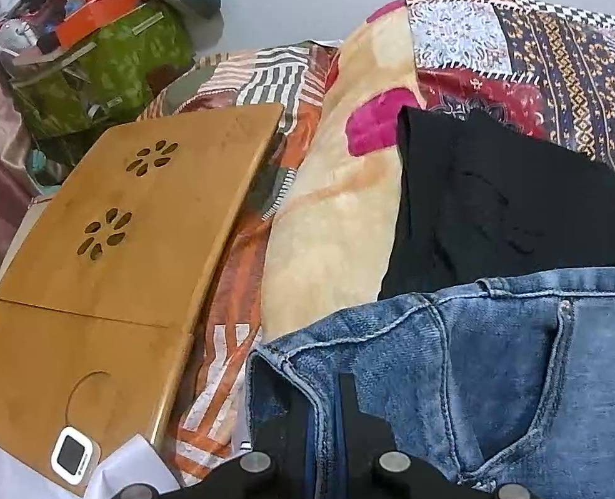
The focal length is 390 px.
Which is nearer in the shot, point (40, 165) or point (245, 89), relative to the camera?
point (245, 89)

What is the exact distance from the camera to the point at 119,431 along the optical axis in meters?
0.25

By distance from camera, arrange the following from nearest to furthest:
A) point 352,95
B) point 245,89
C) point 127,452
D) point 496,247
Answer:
point 127,452, point 496,247, point 352,95, point 245,89

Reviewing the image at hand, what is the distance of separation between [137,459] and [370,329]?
0.673ft

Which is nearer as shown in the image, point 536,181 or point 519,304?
point 519,304

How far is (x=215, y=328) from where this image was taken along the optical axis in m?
0.34

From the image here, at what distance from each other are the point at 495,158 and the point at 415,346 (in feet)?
0.82

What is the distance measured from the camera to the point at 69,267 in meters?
0.38

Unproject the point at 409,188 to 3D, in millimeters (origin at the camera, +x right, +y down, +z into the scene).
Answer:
(85, -52, 310)

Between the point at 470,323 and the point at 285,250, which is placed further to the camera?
the point at 285,250

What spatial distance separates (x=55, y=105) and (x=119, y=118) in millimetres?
284

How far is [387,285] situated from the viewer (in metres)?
0.26

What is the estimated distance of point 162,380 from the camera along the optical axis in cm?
27.6

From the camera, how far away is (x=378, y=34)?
0.48m

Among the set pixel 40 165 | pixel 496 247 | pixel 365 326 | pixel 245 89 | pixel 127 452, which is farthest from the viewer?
pixel 40 165

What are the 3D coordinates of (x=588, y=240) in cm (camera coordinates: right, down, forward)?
(23.6, -1.5, 26.1)

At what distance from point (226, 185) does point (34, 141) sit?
124.6 cm

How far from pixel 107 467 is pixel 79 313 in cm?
17.9

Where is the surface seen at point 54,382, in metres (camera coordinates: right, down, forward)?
(-0.241, 0.117, 0.289)

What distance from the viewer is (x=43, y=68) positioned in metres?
0.93

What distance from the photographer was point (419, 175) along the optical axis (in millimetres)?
311

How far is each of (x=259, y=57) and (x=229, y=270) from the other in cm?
53.3

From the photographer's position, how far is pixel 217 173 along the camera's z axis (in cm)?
42.8
